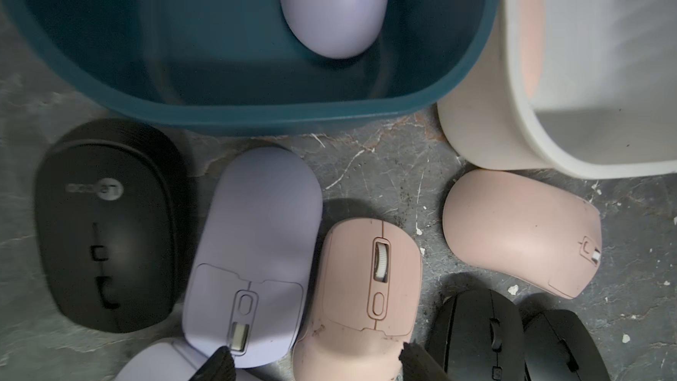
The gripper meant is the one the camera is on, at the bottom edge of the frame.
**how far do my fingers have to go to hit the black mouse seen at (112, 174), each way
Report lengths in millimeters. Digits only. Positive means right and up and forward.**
[-89, 54, 44]

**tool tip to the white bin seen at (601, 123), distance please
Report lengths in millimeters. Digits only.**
243

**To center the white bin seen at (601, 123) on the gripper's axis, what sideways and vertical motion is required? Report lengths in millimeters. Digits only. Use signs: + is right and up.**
[198, 63]

